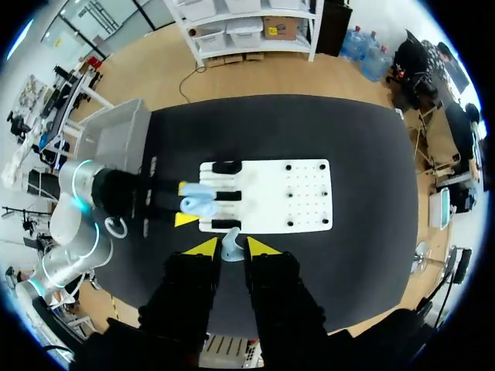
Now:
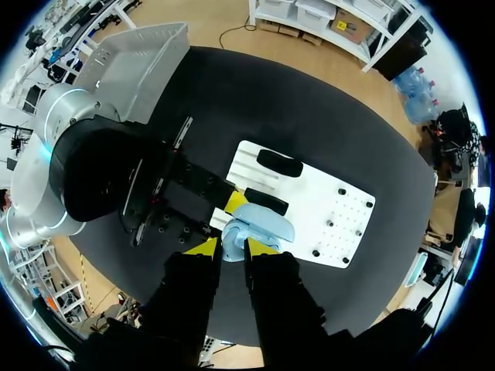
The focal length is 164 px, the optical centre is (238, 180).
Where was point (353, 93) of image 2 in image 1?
[309, 86]
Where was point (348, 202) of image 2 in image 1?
[300, 173]
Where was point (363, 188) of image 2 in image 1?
[311, 156]
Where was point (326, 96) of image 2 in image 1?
[252, 105]
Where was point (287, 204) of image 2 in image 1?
[240, 192]
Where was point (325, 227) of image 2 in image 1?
[287, 200]
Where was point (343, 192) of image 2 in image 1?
[290, 167]
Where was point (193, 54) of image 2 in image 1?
[155, 117]
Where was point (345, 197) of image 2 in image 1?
[295, 170]
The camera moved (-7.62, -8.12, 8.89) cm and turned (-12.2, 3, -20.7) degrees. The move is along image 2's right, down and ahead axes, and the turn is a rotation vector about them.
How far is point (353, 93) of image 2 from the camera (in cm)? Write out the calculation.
Match in image 1: (309, 86)
Lens distortion: too large to triangulate
Depth ≈ 95.8 cm
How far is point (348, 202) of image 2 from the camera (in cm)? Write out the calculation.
Match in image 1: (300, 173)
Lens distortion: too large to triangulate
Depth ≈ 25.1 cm
